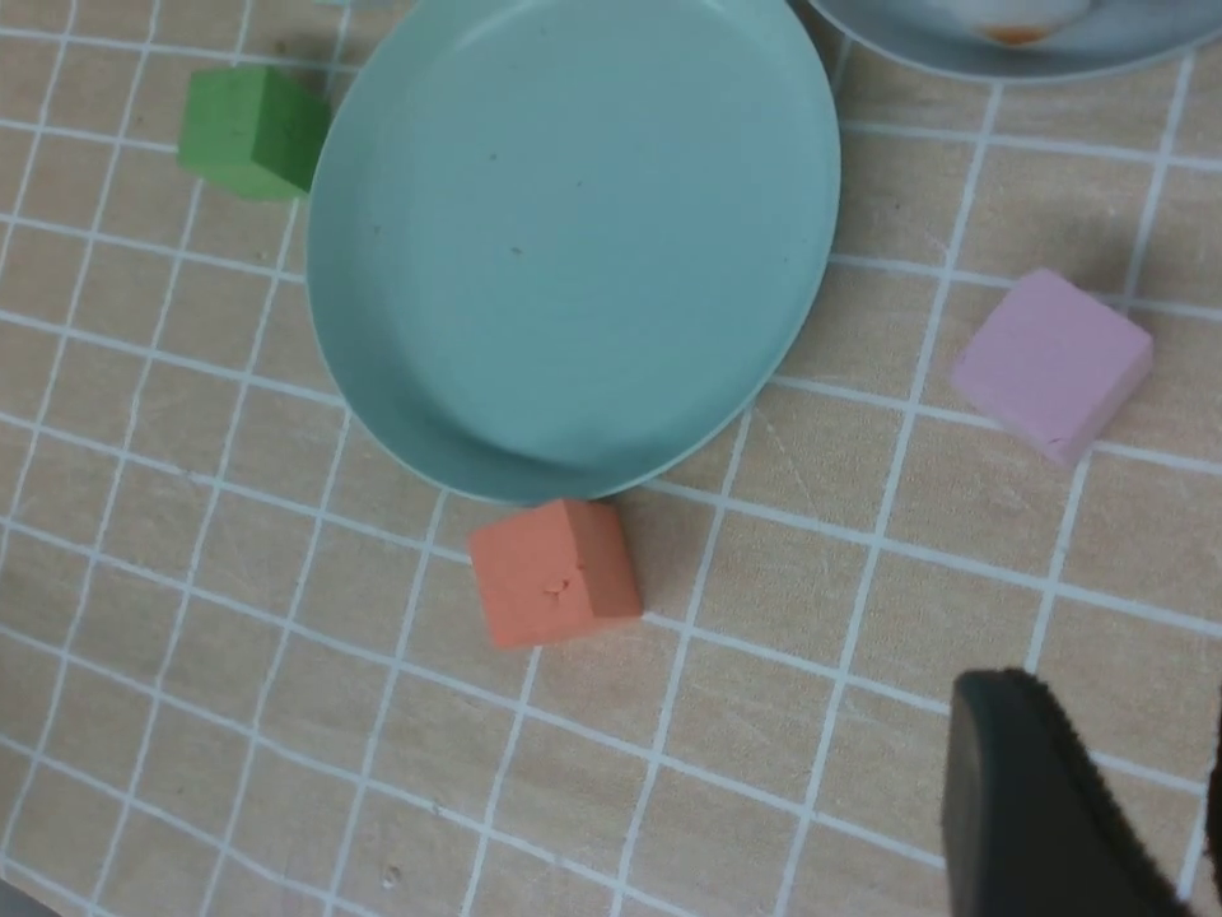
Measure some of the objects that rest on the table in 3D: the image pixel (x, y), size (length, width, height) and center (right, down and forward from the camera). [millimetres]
orange cube: [558, 571], [38, 38, 36], [-14, 37, 348] mm
green cube: [248, 131], [38, 38, 36], [-123, -113, 424] mm

